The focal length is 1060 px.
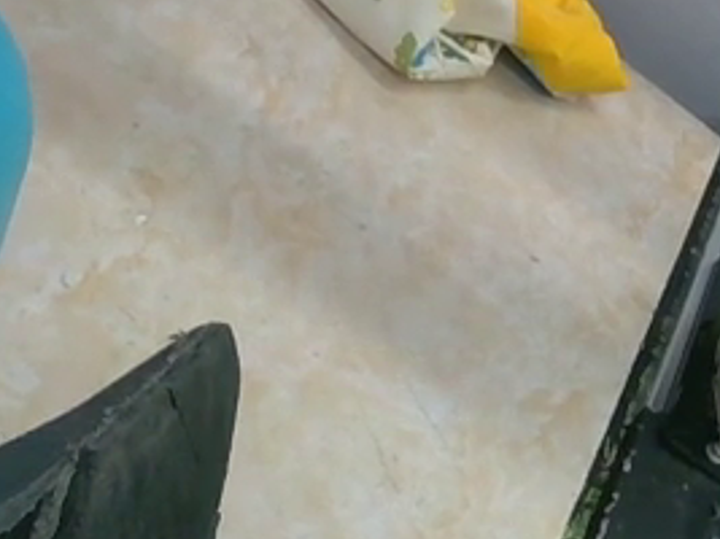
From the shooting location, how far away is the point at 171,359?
135 mm

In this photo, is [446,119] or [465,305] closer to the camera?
[465,305]

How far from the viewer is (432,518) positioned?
499 mm

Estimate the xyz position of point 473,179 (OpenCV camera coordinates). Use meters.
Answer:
(0.072, -0.058, 0.664)

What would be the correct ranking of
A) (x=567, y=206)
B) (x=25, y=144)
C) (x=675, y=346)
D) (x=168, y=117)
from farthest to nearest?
(x=567, y=206) > (x=675, y=346) > (x=168, y=117) > (x=25, y=144)

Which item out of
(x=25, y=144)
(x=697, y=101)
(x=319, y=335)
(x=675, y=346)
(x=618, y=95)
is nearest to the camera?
(x=25, y=144)

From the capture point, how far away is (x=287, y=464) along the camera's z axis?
483 millimetres

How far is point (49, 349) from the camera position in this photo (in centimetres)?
46.9

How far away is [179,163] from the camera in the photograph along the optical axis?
56.5 centimetres

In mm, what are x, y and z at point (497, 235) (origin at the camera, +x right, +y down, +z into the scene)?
(85, -21, 641)

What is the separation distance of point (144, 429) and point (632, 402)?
1.729 ft

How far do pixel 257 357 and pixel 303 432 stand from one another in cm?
4.3

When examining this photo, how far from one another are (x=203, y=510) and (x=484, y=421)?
42.3 cm

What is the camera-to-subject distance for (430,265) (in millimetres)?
599

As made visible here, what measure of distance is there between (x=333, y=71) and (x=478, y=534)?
30.9 centimetres

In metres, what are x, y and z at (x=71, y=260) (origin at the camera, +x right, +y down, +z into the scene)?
(-0.131, -0.005, 0.500)

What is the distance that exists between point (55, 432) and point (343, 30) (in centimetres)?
61.3

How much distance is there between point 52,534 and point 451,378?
1.552 feet

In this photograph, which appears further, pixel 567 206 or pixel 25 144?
pixel 567 206

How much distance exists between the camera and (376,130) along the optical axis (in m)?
0.650

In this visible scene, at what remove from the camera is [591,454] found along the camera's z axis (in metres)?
0.567

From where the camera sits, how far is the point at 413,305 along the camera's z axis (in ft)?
1.890
